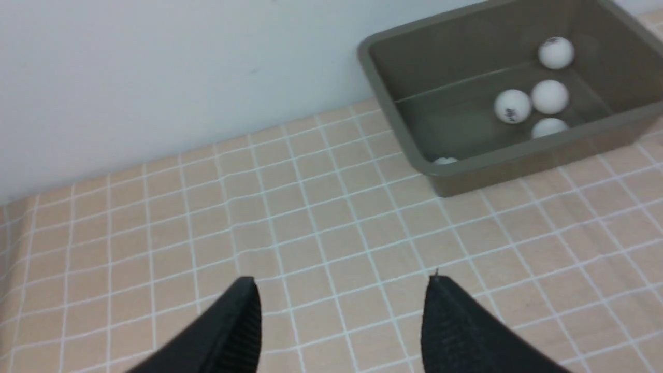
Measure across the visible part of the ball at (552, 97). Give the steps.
Real size ≈ 4.1 cm
Edges: (531, 97), (568, 97)
Size in the image = 568 − 531 = 37 px
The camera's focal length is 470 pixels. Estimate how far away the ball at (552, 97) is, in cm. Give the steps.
Depth = focal length × real size / size in the image = 470 × 4.1 / 37 = 52.1 cm
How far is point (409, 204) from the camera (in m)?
0.526
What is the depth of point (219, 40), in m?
0.519
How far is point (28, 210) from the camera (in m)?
0.594
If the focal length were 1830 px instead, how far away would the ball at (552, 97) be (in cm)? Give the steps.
Depth = focal length × real size / size in the image = 1830 × 4.1 / 37 = 202.8 cm
